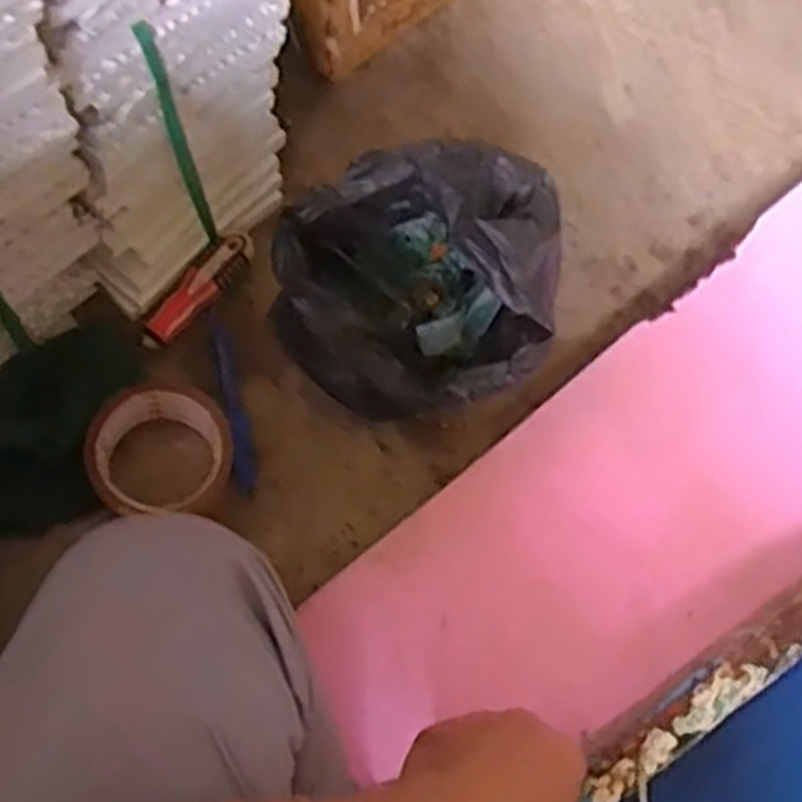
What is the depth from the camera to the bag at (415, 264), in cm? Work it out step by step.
Edge pixels: (270, 260), (561, 260)
Real span parallel to the image plane: about 19.9 cm
Span in the image = 561 - 270 = 291 px
Focal length: about 970 px
Distance = focal length * real span / span in the image = 970 * 19.9 / 291 = 66.3 cm
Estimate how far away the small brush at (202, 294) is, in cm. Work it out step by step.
Edge pixels: (248, 234), (147, 341)
Real span parallel to the image plane: about 11.1 cm
Span in the image = sqrt((248 - 147)^2 + (341 - 234)^2) = 147 px
Distance = focal length * real span / span in the image = 970 * 11.1 / 147 = 73.2 cm
